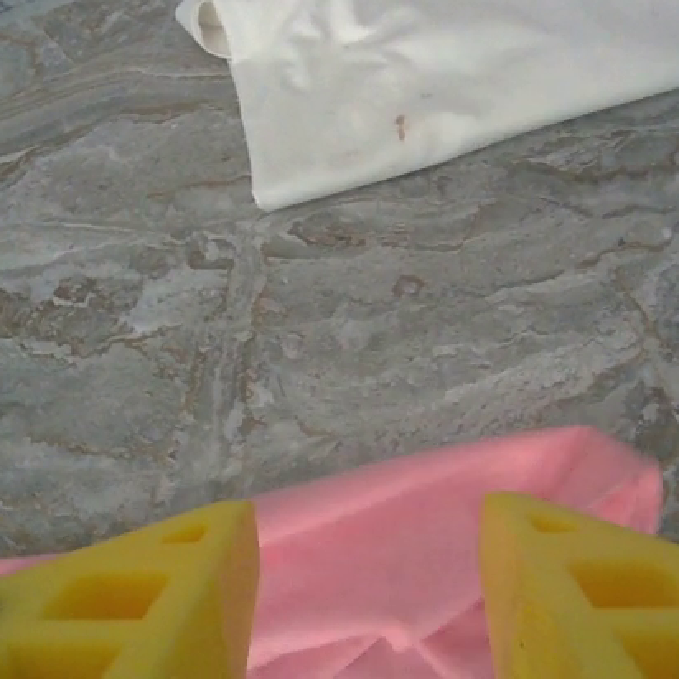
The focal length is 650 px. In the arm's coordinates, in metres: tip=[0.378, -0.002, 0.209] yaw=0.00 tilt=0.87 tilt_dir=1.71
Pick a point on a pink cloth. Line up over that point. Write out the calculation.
Pink cloth: pixel (368, 547)
Spot straight below the gripper: (441, 554)
Offset right in the image: about -0.030 m
Offset up in the image: about 0.003 m
Image right, in the arm's axes = (cos(yaw), sin(yaw)) = (cos(0.00), sin(0.00)) = (1.000, 0.000)
Image up, in the arm's axes = (-sin(yaw), cos(yaw)) = (0.000, 1.000)
Move = offset right * image right + offset up * image up = -0.030 * (1.000, 0.000) + 0.003 * (0.000, 1.000) = (-0.030, 0.003) m
Goal = tip + move = (0.378, -0.002) + (-0.030, 0.003) = (0.348, 0.001) m
Length of the move = sqrt((-0.030)^2 + 0.003^2) = 0.030 m
Lined up already (within 0.02 m)? 0.030 >= 0.02, so no
